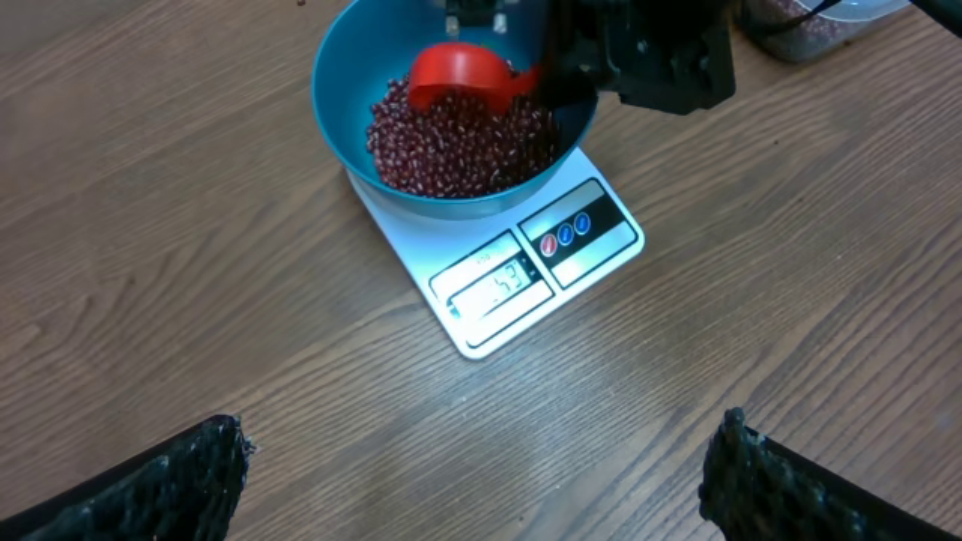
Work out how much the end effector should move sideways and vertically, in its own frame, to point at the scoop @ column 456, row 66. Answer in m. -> 0.015 left / 0.054 up
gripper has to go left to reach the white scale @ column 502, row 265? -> nope
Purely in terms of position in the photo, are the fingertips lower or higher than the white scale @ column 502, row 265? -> lower
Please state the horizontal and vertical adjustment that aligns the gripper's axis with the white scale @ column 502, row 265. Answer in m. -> 0.014 right / 0.070 down
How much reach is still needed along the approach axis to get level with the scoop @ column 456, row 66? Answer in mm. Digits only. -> 238
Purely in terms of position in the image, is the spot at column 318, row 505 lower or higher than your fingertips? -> lower
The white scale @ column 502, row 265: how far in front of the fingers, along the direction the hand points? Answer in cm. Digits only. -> 23.0
